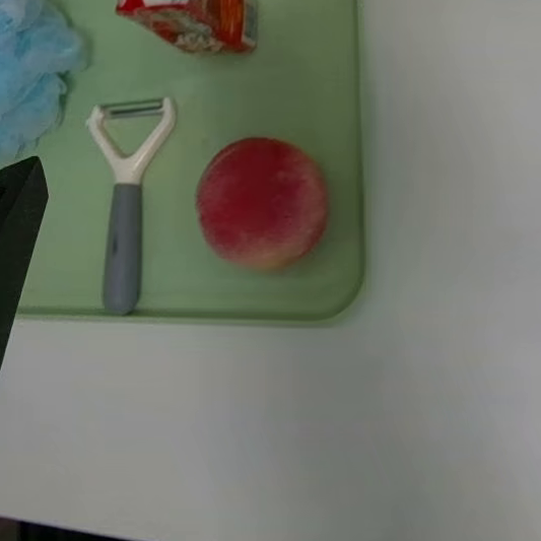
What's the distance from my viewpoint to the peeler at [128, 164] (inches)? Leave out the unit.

17.0

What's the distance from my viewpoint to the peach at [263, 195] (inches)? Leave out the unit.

13.3

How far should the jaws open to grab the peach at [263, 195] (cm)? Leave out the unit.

6.9

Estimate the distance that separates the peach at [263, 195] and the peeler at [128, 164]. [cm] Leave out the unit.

12.9

